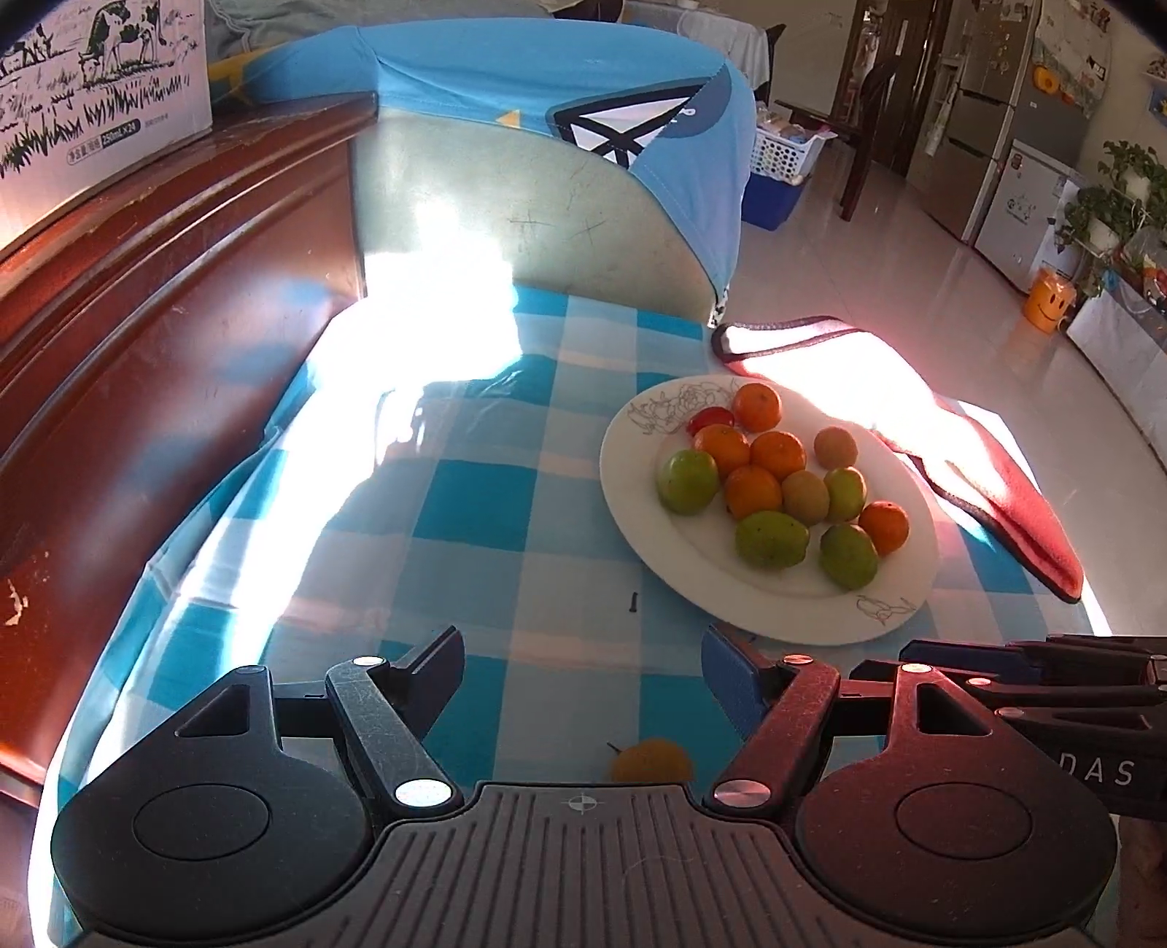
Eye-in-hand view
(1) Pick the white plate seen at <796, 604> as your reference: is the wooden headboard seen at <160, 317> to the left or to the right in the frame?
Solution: left
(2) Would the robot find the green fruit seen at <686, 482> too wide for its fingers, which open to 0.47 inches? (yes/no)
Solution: yes
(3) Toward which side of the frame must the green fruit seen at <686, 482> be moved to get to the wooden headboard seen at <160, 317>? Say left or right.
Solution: left
